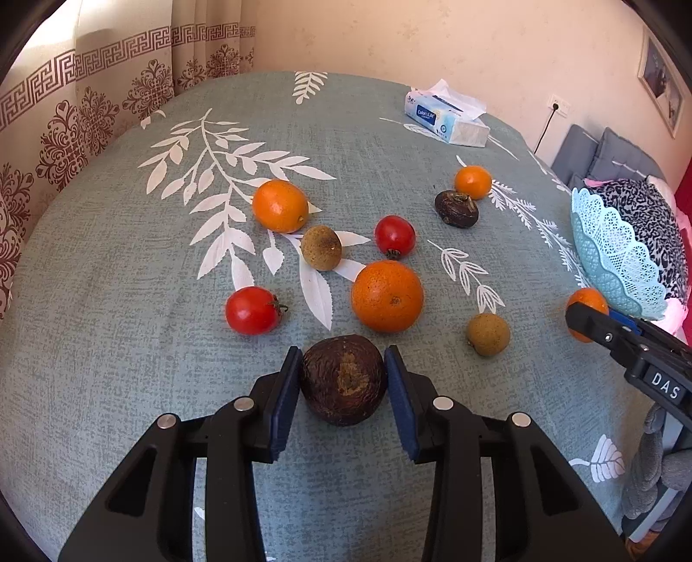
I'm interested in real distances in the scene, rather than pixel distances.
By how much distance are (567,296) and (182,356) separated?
12.30 inches

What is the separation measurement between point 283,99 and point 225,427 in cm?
44.4

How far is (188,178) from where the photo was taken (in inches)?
7.91

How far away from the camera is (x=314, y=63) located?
2.617 ft

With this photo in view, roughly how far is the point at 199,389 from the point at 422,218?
0.20 metres

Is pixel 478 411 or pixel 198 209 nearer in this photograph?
pixel 478 411

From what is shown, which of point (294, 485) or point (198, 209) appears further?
point (198, 209)

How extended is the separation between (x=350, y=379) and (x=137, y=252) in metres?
0.17

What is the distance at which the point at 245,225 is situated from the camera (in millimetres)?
178

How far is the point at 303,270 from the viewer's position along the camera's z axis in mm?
163

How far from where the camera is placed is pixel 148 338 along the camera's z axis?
0.383 ft

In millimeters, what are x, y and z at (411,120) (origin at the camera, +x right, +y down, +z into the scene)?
(112, -270, 366)

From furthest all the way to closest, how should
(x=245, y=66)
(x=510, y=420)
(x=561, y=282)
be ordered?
(x=245, y=66), (x=561, y=282), (x=510, y=420)

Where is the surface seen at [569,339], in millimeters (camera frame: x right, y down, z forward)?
(192, 46, 162)

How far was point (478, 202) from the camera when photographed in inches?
9.80

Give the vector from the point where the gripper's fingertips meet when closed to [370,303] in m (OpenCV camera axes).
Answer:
(0.014, -0.026, 0.000)

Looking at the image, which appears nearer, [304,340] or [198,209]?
[304,340]

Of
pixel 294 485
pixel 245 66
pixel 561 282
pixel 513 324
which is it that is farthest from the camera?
pixel 245 66

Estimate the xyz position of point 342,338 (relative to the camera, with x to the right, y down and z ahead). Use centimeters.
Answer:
(0.0, 2.3, 11.5)

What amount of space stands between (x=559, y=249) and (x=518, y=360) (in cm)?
18.8

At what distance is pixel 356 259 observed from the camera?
0.577 feet

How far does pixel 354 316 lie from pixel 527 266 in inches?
6.93

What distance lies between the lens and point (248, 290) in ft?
0.41

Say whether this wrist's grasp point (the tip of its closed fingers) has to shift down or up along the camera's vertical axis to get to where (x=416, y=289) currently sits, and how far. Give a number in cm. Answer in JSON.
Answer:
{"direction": "up", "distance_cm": 3.3}

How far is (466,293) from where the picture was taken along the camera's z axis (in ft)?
0.57

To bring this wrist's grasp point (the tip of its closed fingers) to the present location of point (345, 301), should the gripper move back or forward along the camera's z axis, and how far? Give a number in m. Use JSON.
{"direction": "forward", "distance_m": 0.025}

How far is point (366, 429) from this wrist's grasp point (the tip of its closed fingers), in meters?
0.04
